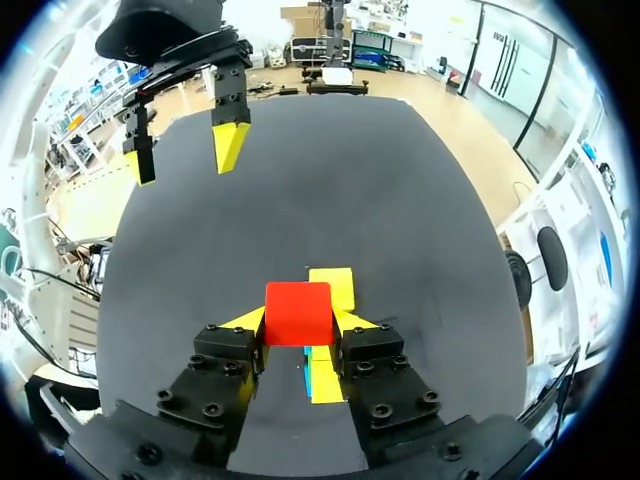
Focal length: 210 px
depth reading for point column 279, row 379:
17.8 cm
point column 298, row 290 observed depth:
9.4 cm
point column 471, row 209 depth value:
27.9 cm
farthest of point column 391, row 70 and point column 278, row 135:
Point column 391, row 70
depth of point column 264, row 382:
17.6 cm
